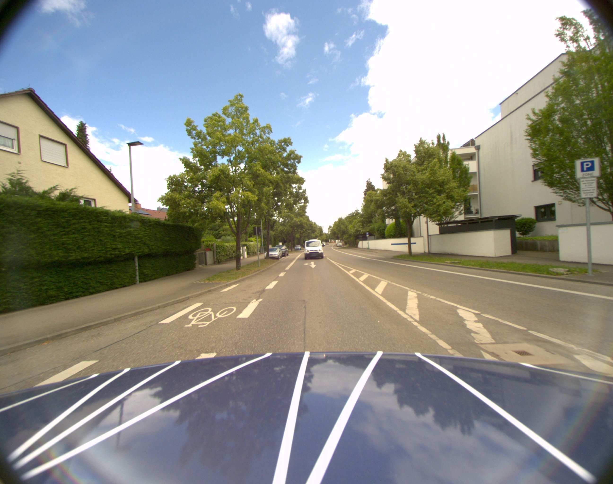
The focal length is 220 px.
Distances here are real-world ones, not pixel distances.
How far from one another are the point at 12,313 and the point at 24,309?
22 centimetres

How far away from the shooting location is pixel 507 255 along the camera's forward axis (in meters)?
12.9

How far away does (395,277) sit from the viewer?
31.9 feet

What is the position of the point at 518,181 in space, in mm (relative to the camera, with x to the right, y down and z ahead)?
(15681, -4682, 15981)

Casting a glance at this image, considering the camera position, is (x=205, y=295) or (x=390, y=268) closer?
(x=205, y=295)

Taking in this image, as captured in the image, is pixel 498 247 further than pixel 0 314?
Yes

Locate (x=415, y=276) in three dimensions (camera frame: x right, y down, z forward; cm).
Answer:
(470, 141, 938)

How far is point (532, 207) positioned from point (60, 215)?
24.5 m

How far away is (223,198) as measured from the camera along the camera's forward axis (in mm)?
11820

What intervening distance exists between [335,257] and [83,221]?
2003 cm

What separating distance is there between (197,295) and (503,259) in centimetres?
1593

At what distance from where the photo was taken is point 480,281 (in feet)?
25.6

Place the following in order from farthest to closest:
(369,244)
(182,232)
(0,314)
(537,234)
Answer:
1. (369,244)
2. (537,234)
3. (182,232)
4. (0,314)

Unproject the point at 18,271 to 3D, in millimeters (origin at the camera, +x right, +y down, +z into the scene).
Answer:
(-7386, 691, 5487)

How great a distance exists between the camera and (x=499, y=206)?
59.1ft

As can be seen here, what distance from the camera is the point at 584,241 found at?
882cm

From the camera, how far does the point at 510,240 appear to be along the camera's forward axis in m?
12.8

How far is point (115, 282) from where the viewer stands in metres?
8.13

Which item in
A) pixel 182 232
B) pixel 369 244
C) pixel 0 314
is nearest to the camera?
pixel 0 314

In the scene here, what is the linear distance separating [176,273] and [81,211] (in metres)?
6.36

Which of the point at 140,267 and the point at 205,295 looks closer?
the point at 205,295

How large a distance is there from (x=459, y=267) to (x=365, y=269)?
186 inches

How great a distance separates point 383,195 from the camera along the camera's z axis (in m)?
16.3
